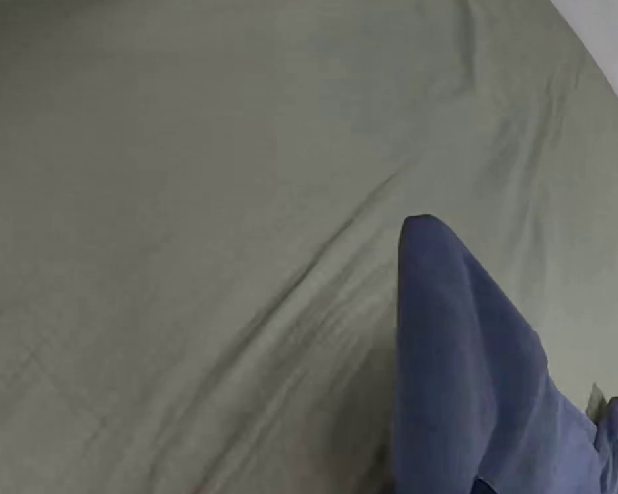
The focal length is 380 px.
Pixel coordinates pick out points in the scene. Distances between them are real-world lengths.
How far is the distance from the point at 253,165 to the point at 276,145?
0.062 feet

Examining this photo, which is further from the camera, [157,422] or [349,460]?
[349,460]

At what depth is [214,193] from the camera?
178 millimetres

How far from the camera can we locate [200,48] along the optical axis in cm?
20.0

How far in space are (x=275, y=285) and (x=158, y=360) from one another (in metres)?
0.061

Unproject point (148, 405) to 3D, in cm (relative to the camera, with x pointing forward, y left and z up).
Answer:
(13.6, 6.7, -5.7)

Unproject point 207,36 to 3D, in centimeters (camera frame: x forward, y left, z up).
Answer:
(20.5, 6.8, 12.4)

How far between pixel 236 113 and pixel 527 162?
270 millimetres

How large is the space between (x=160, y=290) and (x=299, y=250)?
0.067 m

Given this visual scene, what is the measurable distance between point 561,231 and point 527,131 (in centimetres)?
11.4

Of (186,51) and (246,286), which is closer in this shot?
(246,286)

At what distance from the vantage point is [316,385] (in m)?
0.164

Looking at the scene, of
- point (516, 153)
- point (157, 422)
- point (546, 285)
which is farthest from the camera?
point (516, 153)

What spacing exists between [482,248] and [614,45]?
3.067ft

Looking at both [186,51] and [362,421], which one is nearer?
[362,421]

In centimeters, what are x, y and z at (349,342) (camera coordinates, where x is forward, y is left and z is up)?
(17.8, -1.9, -4.6)

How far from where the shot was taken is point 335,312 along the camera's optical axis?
0.181 m

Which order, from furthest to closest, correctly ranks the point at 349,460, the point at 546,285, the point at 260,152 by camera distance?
the point at 546,285 > the point at 260,152 > the point at 349,460

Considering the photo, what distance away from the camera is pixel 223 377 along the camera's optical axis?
151mm

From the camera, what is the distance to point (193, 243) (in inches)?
6.55

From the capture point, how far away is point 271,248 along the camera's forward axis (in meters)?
0.180

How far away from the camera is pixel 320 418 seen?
15.9 centimetres

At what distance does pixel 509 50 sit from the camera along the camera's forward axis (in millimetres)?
398
